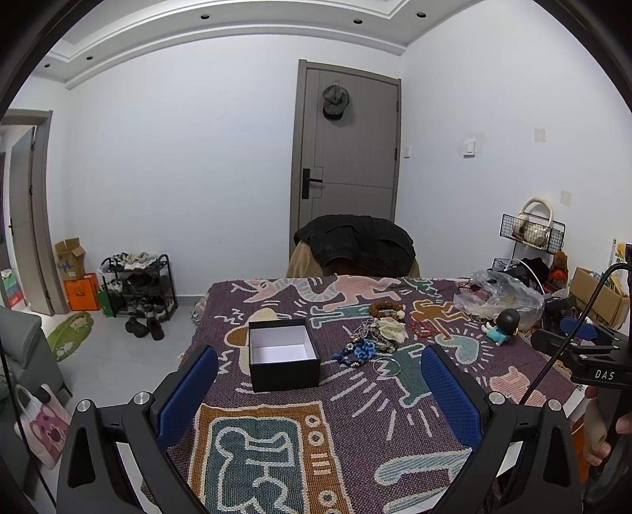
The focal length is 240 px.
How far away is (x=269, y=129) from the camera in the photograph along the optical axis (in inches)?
61.39

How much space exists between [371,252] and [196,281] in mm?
1566

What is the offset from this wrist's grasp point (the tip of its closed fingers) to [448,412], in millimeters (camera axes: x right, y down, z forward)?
(55, 23, -51)

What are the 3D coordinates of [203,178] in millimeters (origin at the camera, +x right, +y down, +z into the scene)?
(-870, -731, 1592)

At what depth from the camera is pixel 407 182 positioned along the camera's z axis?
1.737m

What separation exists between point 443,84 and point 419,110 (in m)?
0.336

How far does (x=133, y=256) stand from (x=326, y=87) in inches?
79.53

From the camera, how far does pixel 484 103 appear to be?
2.679ft

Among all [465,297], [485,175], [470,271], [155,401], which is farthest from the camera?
[470,271]

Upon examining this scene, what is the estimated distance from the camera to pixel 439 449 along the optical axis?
0.771 ft

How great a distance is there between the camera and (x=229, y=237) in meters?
1.810

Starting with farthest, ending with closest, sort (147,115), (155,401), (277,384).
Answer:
(147,115)
(277,384)
(155,401)

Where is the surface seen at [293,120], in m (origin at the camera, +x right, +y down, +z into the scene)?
(-0.184, -1.165, 1.561)

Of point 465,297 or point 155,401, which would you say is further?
point 465,297

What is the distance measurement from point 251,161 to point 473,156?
149.6cm

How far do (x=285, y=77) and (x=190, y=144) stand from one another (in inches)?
35.22

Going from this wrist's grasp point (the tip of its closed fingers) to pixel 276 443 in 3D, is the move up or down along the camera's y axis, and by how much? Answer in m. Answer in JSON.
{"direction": "down", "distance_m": 0.179}

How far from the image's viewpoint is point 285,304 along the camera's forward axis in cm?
60.8

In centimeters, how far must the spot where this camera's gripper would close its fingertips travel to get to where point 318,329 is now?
39.2

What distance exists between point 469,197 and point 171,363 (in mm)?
2039

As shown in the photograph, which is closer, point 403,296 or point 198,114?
point 403,296

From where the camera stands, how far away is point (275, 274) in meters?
2.014

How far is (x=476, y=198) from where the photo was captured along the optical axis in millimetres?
1062

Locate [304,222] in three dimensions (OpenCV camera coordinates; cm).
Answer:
(-10.5, -41.3, 188.1)

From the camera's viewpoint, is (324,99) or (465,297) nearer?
(465,297)

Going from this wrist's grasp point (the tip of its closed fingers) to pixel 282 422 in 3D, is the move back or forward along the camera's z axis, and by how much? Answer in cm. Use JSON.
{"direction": "forward", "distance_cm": 15.6}

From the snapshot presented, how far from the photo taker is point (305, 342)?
17.29 inches
